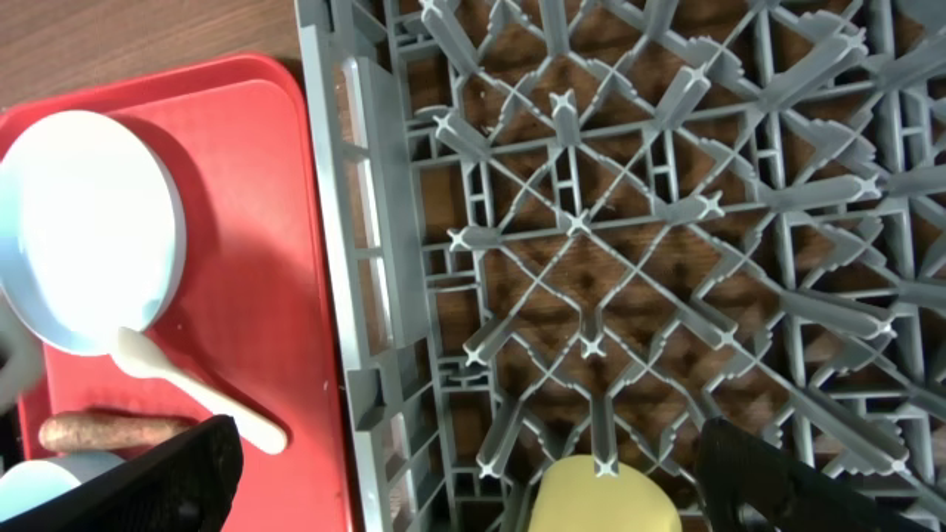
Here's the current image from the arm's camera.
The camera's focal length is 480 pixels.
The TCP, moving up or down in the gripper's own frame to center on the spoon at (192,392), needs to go 158 mm down.
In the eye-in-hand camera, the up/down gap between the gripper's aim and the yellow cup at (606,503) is 128 mm down.
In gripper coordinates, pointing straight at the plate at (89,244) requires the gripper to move down.
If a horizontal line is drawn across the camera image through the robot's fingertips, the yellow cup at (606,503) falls below it.
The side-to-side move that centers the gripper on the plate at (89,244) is 303 mm to the left.
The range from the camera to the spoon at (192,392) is 348 mm.
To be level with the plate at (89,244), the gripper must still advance 276 mm.
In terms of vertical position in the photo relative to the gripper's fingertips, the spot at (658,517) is further down.
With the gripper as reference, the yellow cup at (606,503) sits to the right.
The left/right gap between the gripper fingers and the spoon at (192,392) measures 203 mm to the left.
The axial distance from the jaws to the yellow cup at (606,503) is 89 mm.
